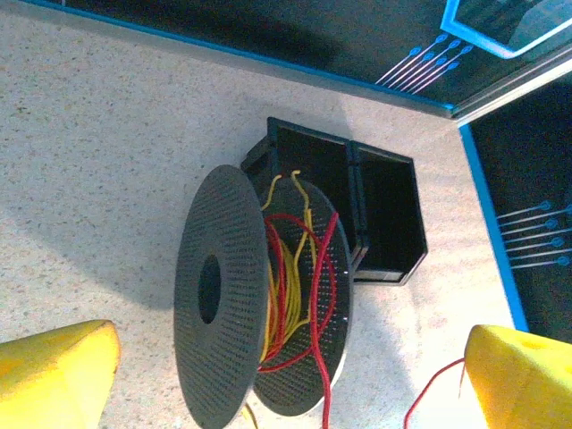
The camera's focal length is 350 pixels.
> From fingertips to the round black perforated spool @ x=219, y=339, what's the distance? No need to be exact.
16 centimeters
